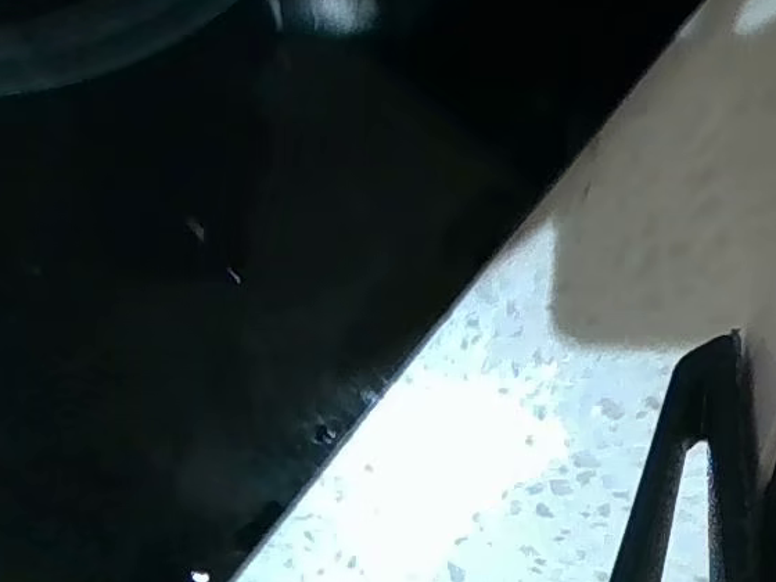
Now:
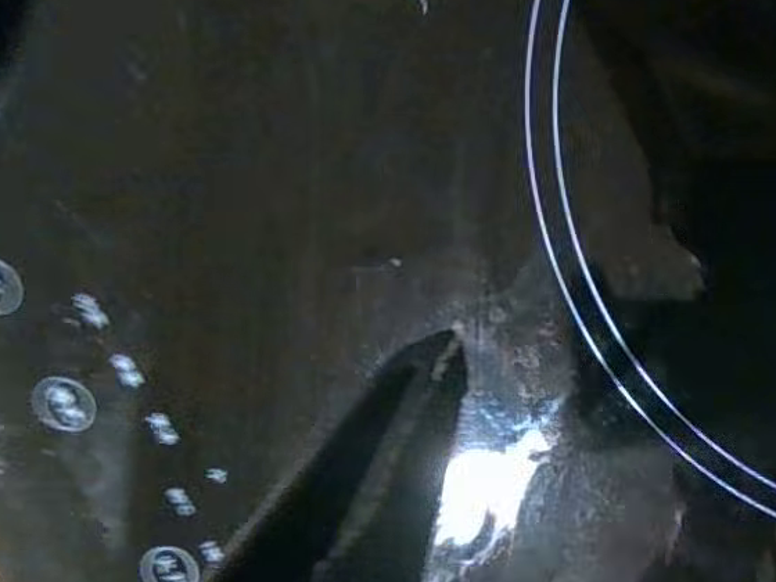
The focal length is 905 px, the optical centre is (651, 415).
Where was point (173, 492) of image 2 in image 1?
out of view
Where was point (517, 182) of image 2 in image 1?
out of view
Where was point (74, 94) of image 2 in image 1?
out of view
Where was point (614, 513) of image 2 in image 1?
out of view
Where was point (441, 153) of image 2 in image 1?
out of view
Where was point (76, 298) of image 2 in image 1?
out of view
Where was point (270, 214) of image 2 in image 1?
out of view
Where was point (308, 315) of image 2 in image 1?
out of view
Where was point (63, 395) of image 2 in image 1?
out of view
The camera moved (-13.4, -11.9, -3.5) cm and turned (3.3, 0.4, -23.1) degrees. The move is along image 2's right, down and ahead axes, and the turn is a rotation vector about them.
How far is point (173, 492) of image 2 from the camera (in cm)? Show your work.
Match in image 1: out of view, so can't triangulate
Depth by eye ≈ 20.4 cm
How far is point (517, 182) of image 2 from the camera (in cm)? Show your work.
Match in image 1: out of view, so can't triangulate
Depth by eye ≈ 18.3 cm
